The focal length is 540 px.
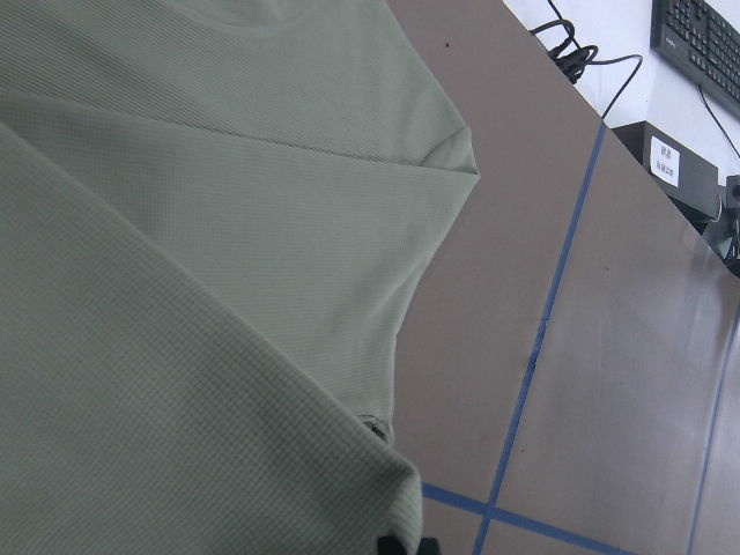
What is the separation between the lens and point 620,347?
1.922 ft

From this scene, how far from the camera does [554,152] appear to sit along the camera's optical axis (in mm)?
517

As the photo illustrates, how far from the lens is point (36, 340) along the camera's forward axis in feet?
0.64

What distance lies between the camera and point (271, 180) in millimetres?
333

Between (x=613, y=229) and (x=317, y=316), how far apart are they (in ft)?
1.25

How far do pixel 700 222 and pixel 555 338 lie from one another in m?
0.45

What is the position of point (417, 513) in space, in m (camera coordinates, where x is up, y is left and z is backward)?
(-0.072, -0.015, -0.167)

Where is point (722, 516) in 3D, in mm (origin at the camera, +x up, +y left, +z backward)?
(-328, -489, -743)

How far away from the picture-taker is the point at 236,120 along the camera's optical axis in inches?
12.61

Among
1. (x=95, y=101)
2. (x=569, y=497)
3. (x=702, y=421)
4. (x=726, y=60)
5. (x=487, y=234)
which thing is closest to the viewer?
(x=95, y=101)

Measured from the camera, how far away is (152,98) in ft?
0.96

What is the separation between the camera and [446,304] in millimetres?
429

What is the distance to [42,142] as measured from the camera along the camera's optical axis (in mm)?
260

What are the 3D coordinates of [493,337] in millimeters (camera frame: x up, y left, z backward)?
(-48, -105, -461)

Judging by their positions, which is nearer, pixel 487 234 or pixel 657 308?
pixel 487 234

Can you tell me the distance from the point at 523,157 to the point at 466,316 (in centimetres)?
15.9

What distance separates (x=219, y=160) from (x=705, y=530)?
77.9 centimetres

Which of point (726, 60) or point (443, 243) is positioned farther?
point (726, 60)

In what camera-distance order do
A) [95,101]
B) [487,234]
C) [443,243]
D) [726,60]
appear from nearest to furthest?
[95,101]
[443,243]
[487,234]
[726,60]

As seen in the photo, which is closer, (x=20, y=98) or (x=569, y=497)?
(x=20, y=98)

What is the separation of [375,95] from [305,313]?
0.17 m

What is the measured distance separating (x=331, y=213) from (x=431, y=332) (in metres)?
0.13

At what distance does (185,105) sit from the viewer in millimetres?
303
